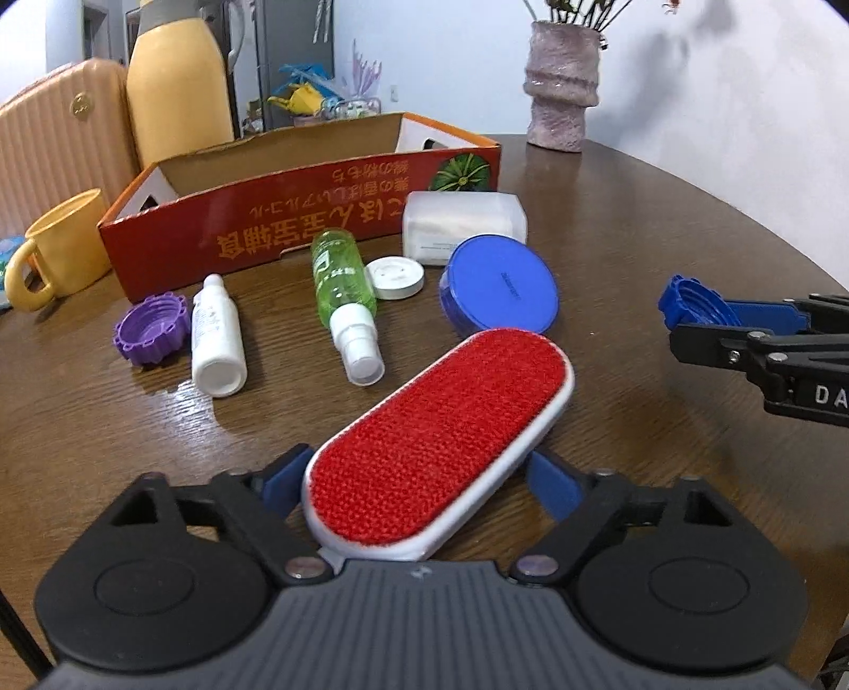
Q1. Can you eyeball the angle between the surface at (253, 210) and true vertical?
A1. approx. 3 degrees

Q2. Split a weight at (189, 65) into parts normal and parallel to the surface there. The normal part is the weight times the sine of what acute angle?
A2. approx. 10 degrees

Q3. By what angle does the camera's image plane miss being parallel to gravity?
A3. approx. 42 degrees

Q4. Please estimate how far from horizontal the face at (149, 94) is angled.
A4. approx. 86 degrees

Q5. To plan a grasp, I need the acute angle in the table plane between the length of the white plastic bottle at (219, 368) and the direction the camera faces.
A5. approx. 23 degrees

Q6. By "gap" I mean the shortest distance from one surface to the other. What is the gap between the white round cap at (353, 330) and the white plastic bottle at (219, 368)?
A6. approx. 4.5 cm

